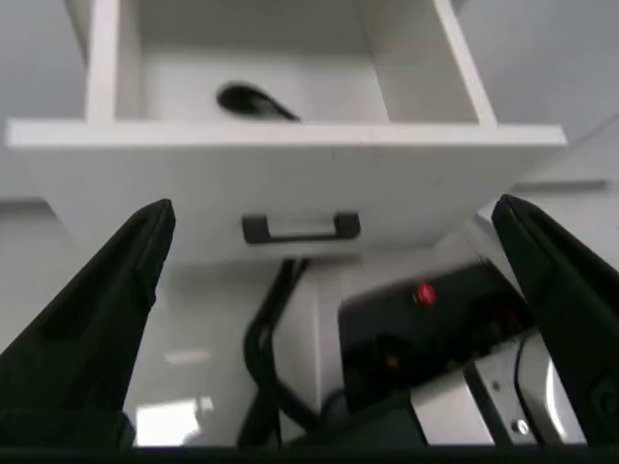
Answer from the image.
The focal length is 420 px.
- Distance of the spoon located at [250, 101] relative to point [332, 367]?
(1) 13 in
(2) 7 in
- 1
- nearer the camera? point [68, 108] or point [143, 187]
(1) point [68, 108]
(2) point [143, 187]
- 2
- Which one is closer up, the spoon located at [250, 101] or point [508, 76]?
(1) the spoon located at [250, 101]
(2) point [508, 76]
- 1
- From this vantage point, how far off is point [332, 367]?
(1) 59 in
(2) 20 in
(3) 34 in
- 2
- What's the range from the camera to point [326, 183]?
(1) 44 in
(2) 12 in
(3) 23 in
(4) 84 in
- 2
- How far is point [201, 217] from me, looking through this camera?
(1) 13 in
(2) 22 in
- 1
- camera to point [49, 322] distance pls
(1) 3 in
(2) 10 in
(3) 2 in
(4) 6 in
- 1
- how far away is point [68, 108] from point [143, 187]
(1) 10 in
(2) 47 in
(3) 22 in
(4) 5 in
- 1
